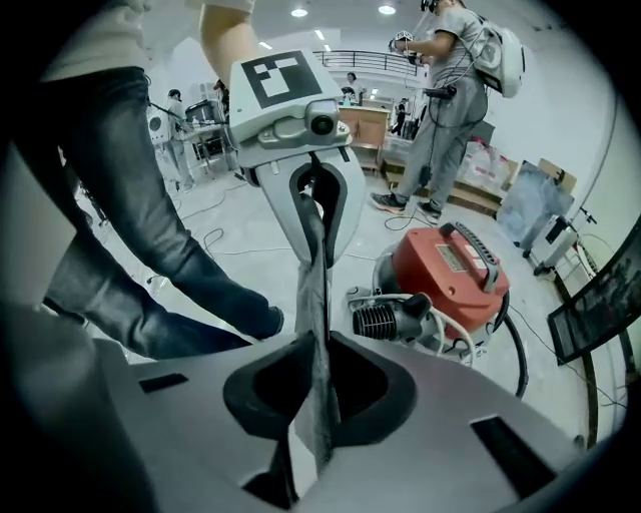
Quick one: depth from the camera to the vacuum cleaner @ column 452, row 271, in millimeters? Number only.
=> 191
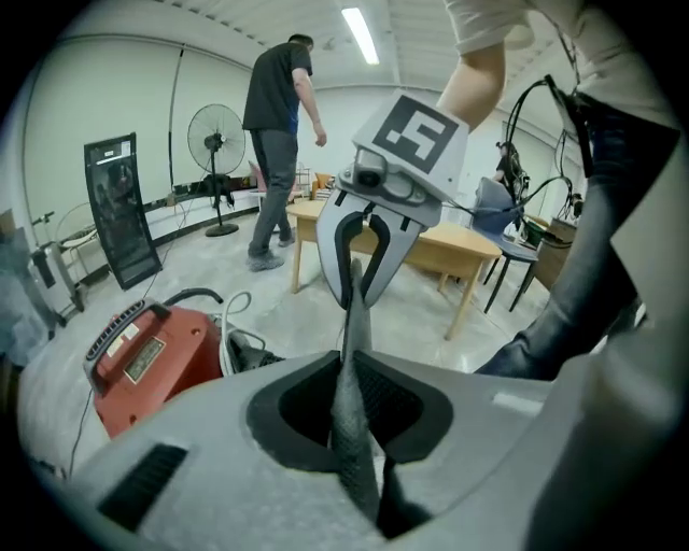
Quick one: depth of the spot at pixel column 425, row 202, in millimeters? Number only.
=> 138
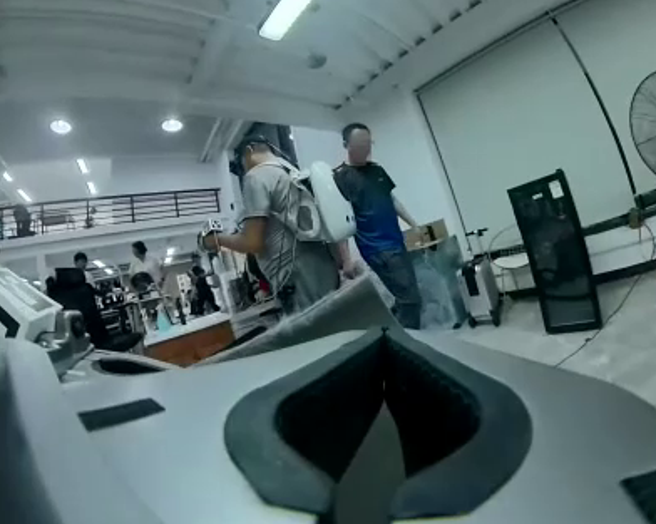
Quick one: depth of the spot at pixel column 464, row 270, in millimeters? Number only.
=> 1917
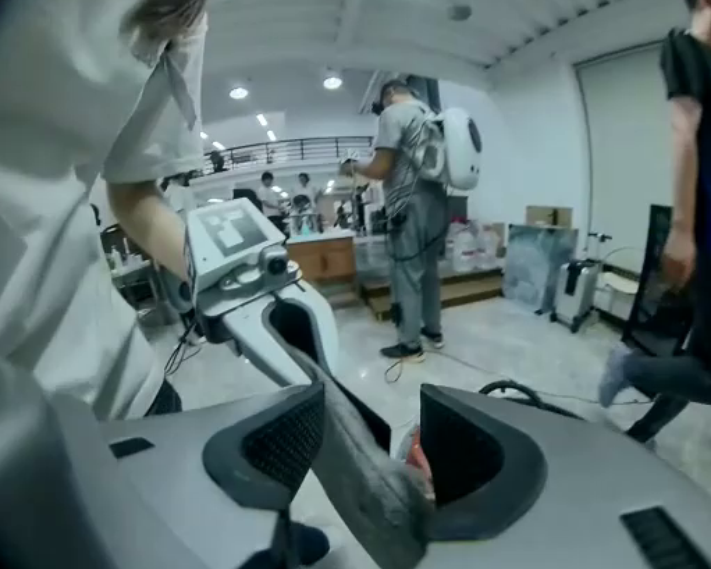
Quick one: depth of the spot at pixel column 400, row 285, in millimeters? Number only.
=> 1230
